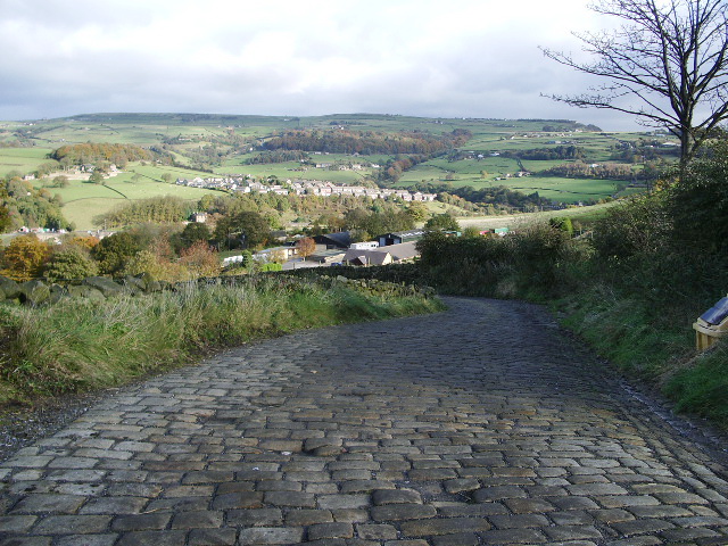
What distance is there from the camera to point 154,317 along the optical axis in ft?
26.4

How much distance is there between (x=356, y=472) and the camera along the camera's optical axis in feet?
12.9

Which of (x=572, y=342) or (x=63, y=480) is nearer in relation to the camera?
(x=63, y=480)

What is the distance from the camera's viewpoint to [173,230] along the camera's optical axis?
69.1m

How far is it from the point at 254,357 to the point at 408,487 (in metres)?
4.69

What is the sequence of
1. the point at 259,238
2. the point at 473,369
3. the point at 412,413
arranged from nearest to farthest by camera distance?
the point at 412,413
the point at 473,369
the point at 259,238

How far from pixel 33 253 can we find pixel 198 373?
4701 centimetres

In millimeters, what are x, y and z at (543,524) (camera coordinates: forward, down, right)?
(3260, 1415, 1006)

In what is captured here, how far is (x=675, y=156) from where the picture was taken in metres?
17.7

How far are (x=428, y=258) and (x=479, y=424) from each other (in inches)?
1172

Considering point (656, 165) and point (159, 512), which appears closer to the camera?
point (159, 512)

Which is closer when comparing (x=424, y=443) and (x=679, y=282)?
(x=424, y=443)

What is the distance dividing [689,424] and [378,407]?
314 cm

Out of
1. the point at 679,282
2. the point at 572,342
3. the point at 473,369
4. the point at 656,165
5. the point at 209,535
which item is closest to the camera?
the point at 209,535

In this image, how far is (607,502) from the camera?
11.9 ft

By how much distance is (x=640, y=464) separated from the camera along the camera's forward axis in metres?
4.45

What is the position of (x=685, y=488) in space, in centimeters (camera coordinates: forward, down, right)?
(399, 148, 221)

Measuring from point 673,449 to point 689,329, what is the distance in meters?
4.16

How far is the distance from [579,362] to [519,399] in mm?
3712

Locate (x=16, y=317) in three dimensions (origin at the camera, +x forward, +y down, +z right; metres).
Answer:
(6.22, 0.48, -3.72)

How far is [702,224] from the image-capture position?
1036 cm

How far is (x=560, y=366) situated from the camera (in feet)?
28.5

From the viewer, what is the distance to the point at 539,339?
11805 mm
